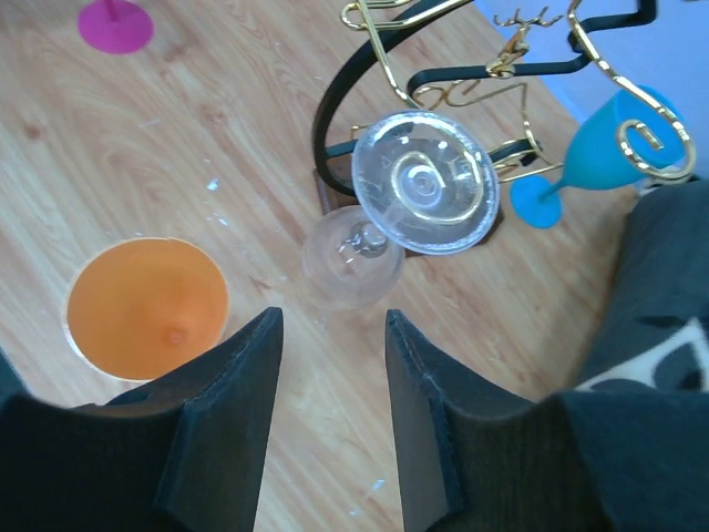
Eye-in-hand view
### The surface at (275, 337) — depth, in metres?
0.132

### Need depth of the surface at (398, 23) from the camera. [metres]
0.226

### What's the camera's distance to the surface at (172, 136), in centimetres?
44.8

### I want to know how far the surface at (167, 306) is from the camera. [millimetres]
310

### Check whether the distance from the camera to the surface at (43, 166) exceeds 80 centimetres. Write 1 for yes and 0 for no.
0

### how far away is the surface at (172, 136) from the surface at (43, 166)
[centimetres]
12.0

